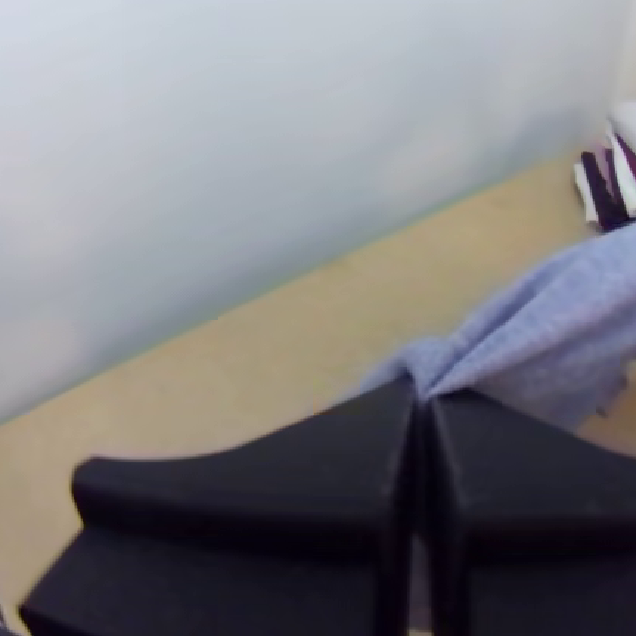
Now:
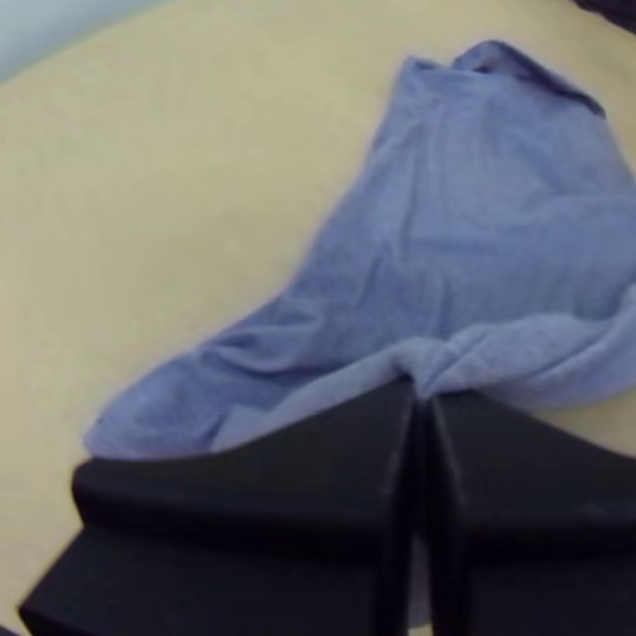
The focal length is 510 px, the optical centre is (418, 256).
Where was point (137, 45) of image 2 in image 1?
[275, 325]
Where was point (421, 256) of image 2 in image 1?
hidden
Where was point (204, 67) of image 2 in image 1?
[334, 353]
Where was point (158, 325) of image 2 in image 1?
hidden
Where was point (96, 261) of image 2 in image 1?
hidden
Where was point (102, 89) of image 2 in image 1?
[250, 368]
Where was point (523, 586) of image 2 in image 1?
on the gripper
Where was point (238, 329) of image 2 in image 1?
hidden
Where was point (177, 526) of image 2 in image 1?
on the gripper
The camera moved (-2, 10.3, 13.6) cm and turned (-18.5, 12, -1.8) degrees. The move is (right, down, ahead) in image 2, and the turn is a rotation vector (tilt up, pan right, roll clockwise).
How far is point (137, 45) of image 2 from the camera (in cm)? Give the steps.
In image 1: (275, 325)
Lens distortion: too large to triangulate
Depth by eye ≈ 43.7 cm
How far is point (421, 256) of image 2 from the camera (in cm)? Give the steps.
In image 1: hidden, so can't triangulate
Depth by eye ≈ 38.3 cm
